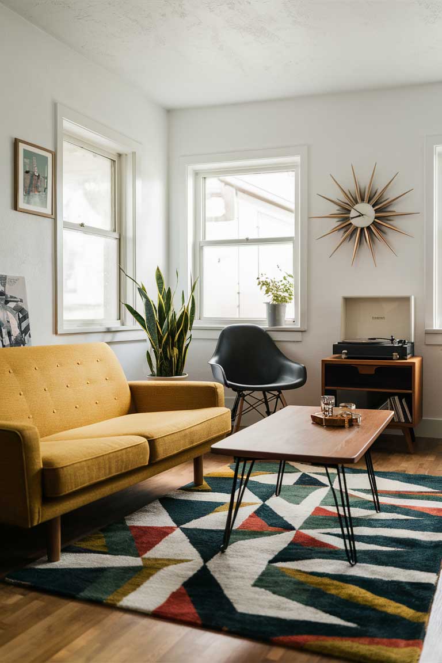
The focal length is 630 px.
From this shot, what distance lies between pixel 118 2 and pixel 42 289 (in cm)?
170

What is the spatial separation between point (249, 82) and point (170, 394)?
2.55 metres

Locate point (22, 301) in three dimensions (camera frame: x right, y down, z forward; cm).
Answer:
(-115, -17, 363)

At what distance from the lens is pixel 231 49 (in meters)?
4.14

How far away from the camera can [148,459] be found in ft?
9.14

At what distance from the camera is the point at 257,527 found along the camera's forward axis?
276cm

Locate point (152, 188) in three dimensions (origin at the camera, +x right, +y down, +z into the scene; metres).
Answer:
(-0.57, -1.19, 5.22)

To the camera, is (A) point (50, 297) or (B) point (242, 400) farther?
(B) point (242, 400)

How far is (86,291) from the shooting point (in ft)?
14.8

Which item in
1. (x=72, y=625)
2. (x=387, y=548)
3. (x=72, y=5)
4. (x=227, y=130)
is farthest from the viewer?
(x=227, y=130)

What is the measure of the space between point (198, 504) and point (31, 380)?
1013mm

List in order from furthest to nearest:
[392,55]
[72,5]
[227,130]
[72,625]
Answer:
[227,130] → [392,55] → [72,5] → [72,625]

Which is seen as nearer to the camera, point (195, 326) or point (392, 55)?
point (392, 55)

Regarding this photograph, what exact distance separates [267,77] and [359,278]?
1.66 meters

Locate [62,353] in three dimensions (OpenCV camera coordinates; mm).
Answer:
(-839, 114, 3316)

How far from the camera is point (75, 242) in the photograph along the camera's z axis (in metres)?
4.38

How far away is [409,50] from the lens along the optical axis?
4.14 m

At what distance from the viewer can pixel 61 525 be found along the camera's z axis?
112 inches

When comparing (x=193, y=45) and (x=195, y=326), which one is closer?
(x=193, y=45)

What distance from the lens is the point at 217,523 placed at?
280 cm

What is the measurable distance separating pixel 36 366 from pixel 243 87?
9.57ft

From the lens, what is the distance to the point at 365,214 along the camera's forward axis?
489cm

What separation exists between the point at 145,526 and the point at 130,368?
224cm
